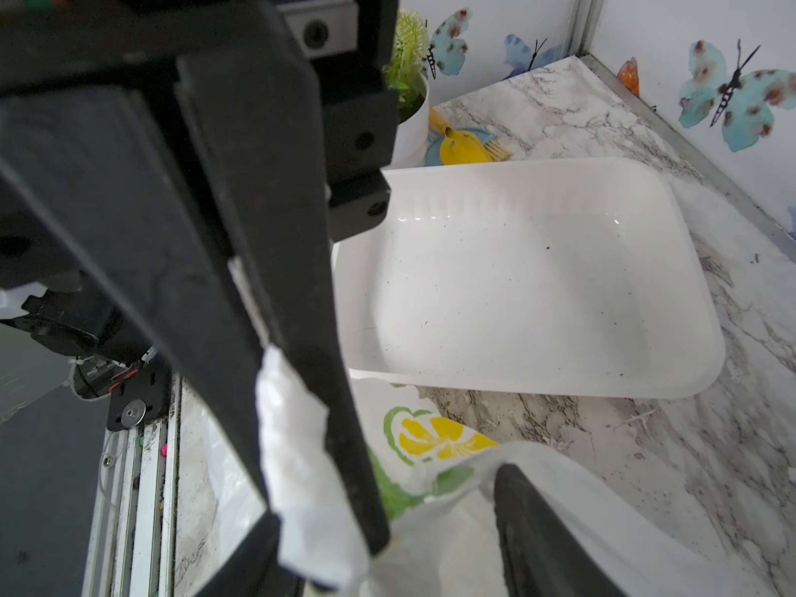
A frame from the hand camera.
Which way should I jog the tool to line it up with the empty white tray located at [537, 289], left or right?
That's right.
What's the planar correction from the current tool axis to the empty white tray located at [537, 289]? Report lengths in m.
Move the gripper 0.159 metres right and 0.077 metres down.
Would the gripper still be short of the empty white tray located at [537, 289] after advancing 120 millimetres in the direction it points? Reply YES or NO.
YES.
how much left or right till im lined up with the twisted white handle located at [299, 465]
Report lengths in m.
Estimate: 0.017 metres left.
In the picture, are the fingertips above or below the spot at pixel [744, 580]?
In the picture, the fingertips are above the spot at pixel [744, 580].
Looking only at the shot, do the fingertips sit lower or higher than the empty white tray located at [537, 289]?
The fingertips are lower in the shot.
